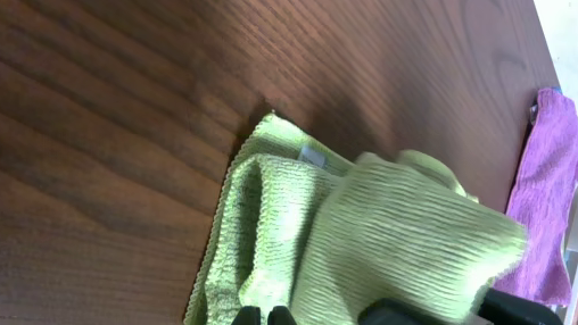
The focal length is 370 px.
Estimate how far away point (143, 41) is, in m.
0.14
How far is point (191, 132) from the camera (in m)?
0.15
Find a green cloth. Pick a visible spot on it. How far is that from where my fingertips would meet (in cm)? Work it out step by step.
Where the fingertips would meet: pixel (257, 324), depth ≈ 9.5 cm
Green cloth: pixel (340, 234), depth ≈ 14.9 cm
Ahead = object depth - fingertip depth = 14.9 - 9.5 = 5.4 cm
Right of the fingertips ≈ 3.3 cm
Down from the fingertips ≈ -1.7 cm
Distance = √(ahead² + right² + down²) = √(5.4² + 3.3² + (-1.7)²) = 6.6 cm
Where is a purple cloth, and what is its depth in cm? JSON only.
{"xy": [558, 157], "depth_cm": 51.5}
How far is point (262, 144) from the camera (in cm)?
17.8
